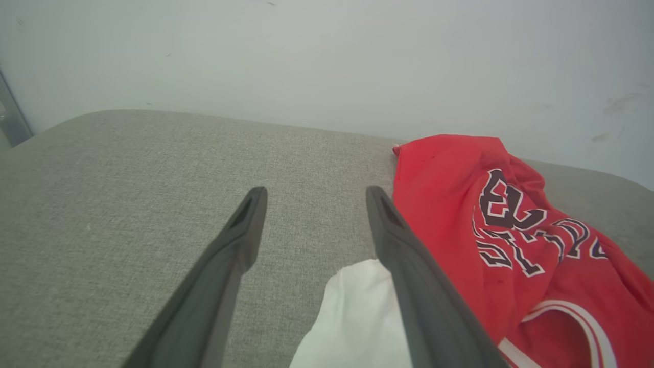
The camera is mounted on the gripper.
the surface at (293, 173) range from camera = 29 centimetres
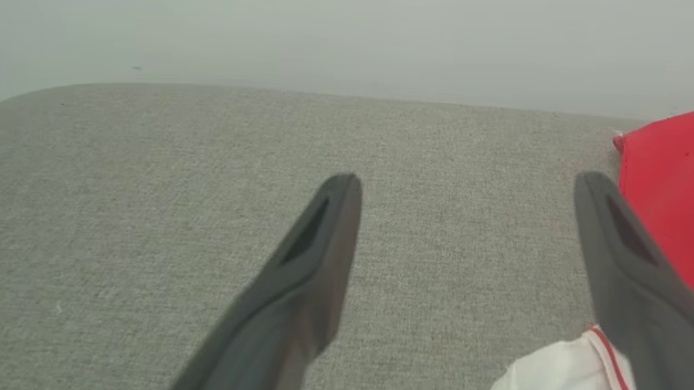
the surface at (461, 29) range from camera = 58 centimetres
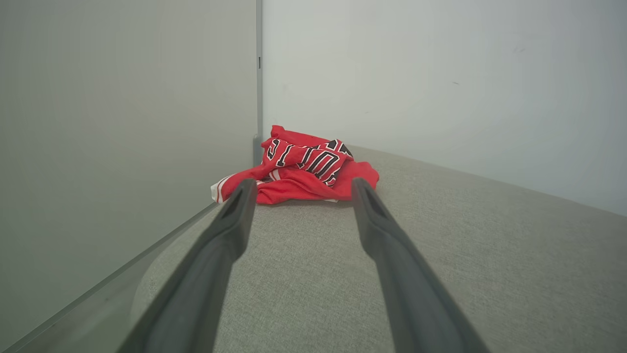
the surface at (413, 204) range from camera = 36 centimetres
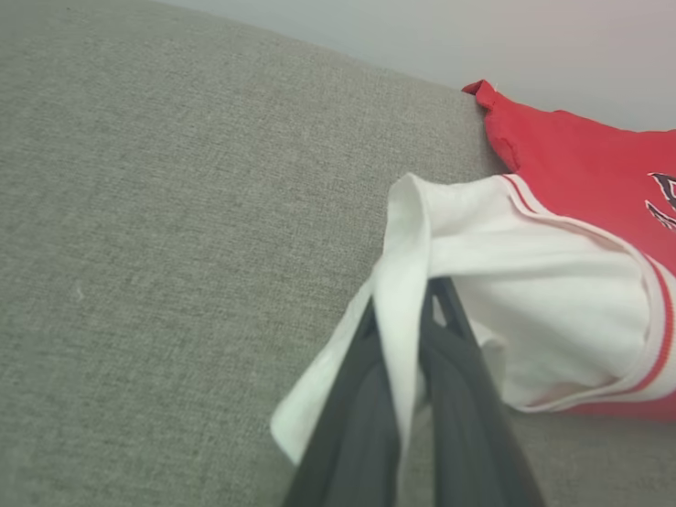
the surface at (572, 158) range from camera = 27 centimetres
